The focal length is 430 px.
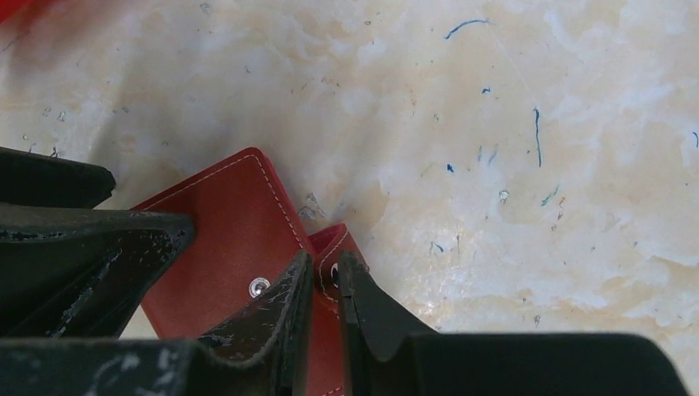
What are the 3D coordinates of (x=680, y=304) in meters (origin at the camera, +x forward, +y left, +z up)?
(0.190, -0.144, -0.046)

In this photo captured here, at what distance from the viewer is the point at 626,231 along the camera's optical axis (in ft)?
0.614

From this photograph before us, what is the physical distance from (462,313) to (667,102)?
124mm

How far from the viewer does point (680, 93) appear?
0.599 feet

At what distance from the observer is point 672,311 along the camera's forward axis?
0.190m

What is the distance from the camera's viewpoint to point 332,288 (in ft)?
0.555

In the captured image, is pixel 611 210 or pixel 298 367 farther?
pixel 611 210

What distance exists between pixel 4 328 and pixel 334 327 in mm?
106

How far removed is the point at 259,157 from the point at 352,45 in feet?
0.202

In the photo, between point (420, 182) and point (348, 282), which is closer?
point (348, 282)

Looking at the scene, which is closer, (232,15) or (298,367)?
(298,367)

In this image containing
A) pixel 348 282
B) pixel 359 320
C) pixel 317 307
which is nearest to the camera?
pixel 359 320

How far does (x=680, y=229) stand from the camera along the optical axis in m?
0.187

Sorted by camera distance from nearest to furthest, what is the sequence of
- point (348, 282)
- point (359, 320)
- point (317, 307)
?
point (359, 320)
point (348, 282)
point (317, 307)

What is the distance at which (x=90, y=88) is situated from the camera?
7.16 inches

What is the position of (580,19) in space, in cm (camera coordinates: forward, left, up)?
(18.0, -9.6, 7.4)

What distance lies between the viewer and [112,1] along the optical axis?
0.179 metres

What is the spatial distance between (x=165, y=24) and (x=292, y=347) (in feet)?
0.512

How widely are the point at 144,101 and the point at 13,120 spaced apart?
5.9 centimetres

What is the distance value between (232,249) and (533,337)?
14.7cm

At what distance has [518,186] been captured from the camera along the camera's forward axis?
186 millimetres

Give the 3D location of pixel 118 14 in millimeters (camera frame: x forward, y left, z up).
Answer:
(179, 98, 78)

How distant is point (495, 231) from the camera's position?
0.187 meters
